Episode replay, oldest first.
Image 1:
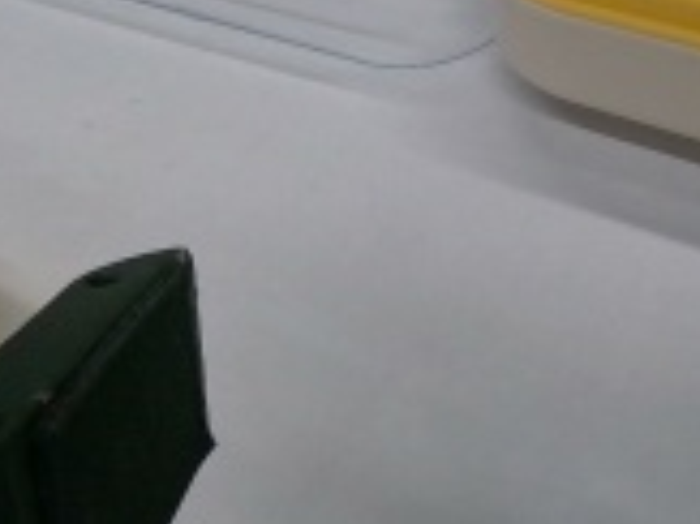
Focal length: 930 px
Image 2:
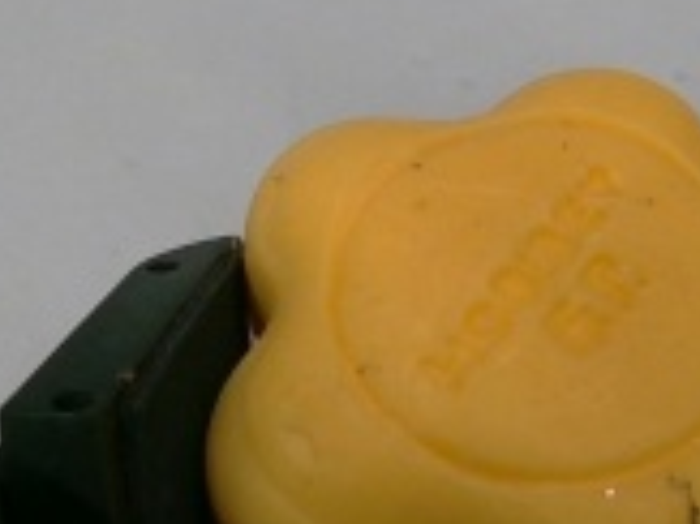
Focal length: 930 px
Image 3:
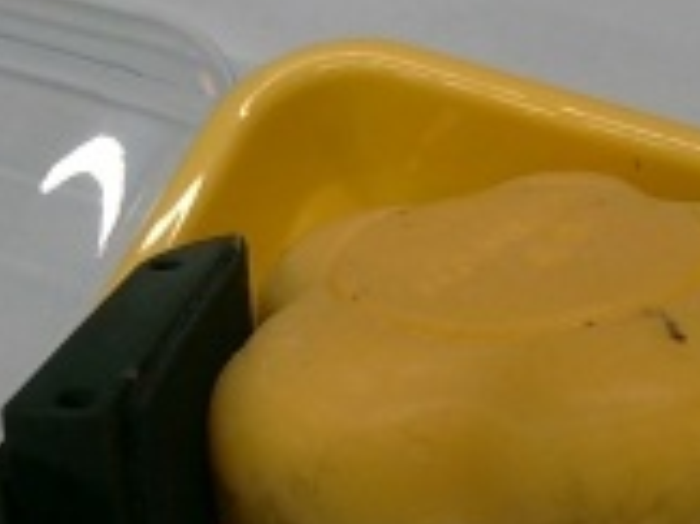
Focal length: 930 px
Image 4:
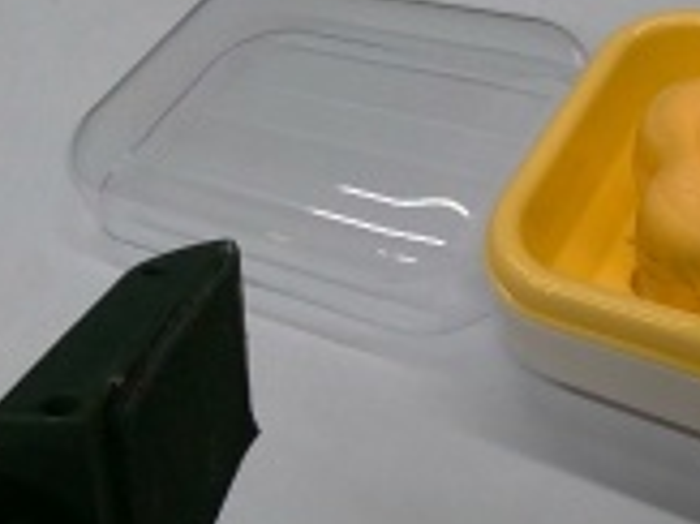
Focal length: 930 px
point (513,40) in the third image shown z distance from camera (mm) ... 171
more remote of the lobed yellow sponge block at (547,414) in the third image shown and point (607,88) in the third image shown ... point (607,88) in the third image shown
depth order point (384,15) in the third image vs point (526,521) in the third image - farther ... point (384,15) in the third image
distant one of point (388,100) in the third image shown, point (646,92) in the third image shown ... point (646,92) in the third image shown
